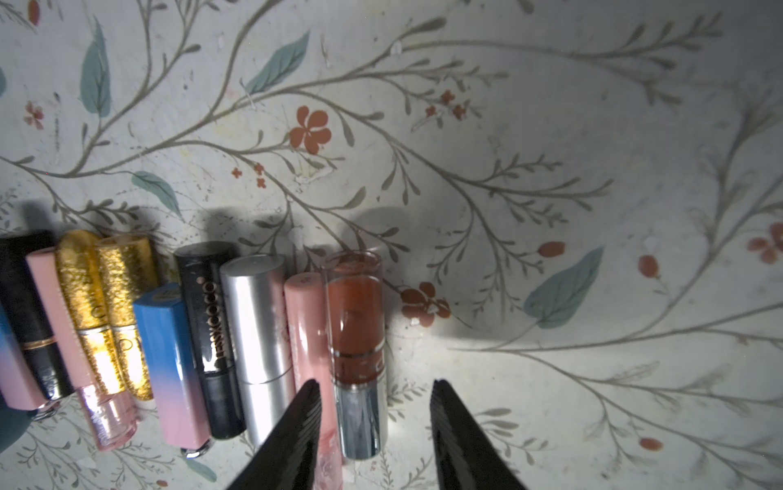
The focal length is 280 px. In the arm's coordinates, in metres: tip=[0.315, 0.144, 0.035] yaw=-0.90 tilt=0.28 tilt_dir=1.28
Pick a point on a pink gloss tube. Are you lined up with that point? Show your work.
Pink gloss tube: pixel (306, 295)
Going straight down, the gripper lands at: (384, 377)
Error right in the picture ~ -0.030 m
Error up in the picture ~ 0.029 m
Picture right, in the arm's axes = (cos(yaw), sin(yaw)) = (cos(-0.90), sin(-0.90)) = (0.622, -0.783)
Picture up, in the arm's axes = (-sin(yaw), cos(yaw)) = (0.783, 0.622)
Move = error right * picture right + error up * picture up = -0.030 * (0.622, -0.783) + 0.029 * (0.783, 0.622) = (0.004, 0.042) m
New position = tip + move = (0.315, 0.144) + (0.004, 0.042) = (0.319, 0.186) m
Length of the move = sqrt(0.004**2 + 0.042**2) = 0.042 m
Lined up (within 0.02 m)? 0.042 >= 0.02, so no
